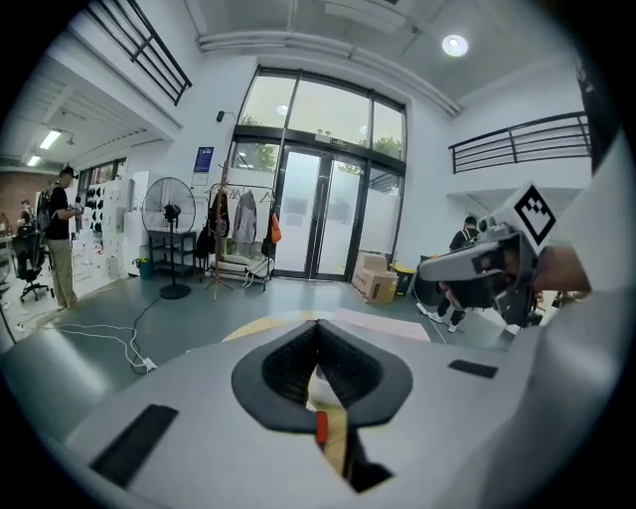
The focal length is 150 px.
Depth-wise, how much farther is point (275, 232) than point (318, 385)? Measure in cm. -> 193 cm.
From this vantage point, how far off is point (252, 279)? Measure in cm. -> 224 cm.
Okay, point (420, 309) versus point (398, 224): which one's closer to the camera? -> Point (420, 309).
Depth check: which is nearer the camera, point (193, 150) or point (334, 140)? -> Point (193, 150).
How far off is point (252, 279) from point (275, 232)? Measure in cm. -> 85 cm.
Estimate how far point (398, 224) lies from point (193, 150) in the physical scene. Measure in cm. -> 416 cm.
